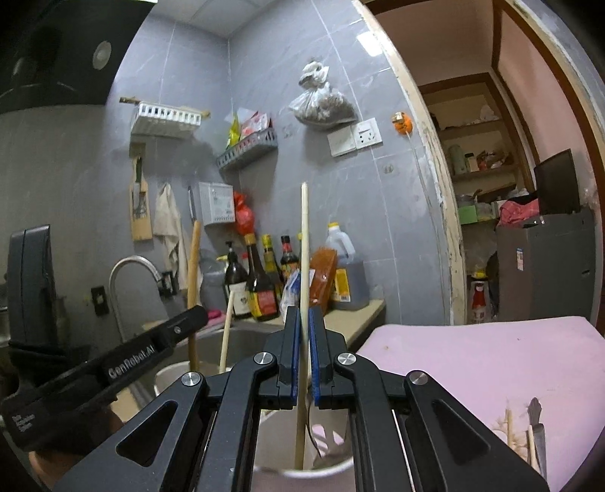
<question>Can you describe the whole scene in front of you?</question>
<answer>This is a kitchen area with grey tiled walls, a sink with a curved faucet, and a group of bottles standing in the corner. Baskets, a bag and some utensils hang on the walls, and a pink surface is on the right. Through a doorway there are shelves holding various items and a dark grey cabinet-like object.</answer>
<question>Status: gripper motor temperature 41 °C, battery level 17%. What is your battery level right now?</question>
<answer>My battery level is 17%.</answer>
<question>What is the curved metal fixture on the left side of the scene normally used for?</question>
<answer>Running water for washing</answer>
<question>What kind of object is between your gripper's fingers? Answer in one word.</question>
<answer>Stick</answer>
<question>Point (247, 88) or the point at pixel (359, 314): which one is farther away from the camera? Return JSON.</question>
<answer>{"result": "point (247, 88)"}</answer>
